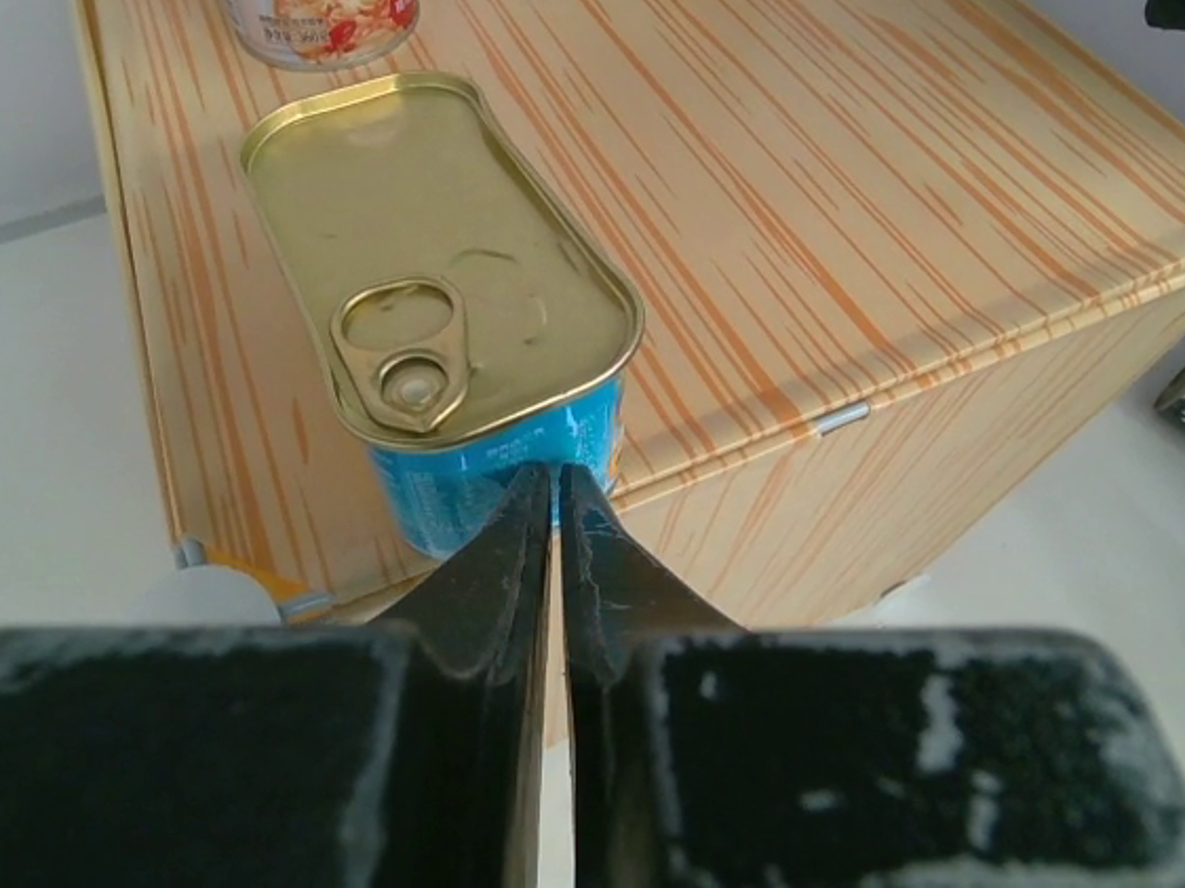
To grasp the tin at (477, 334), the gripper must open about 0.051m.
The tin at (477, 334) has a depth from the camera of 0.139m.
